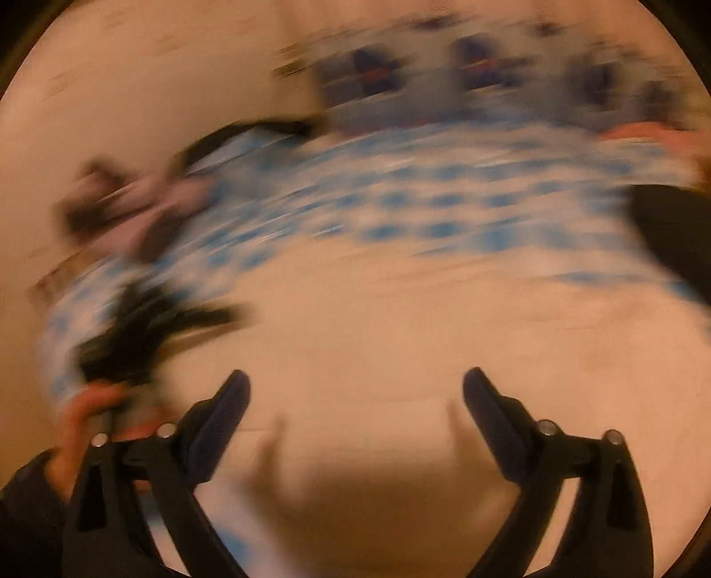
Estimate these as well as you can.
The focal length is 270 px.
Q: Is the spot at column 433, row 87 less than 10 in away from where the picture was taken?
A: No.
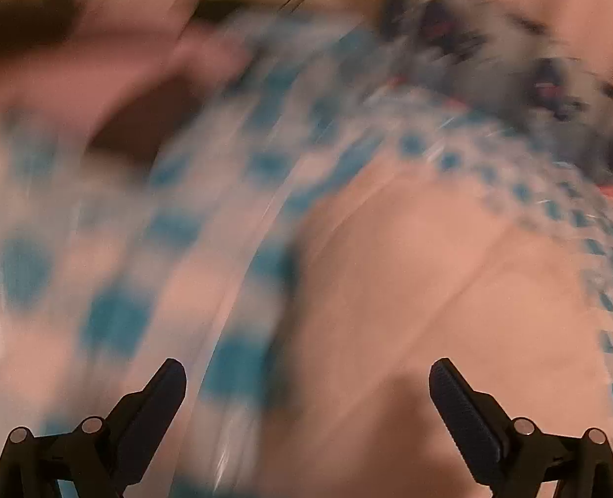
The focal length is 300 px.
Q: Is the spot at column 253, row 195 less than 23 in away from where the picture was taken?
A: Yes.
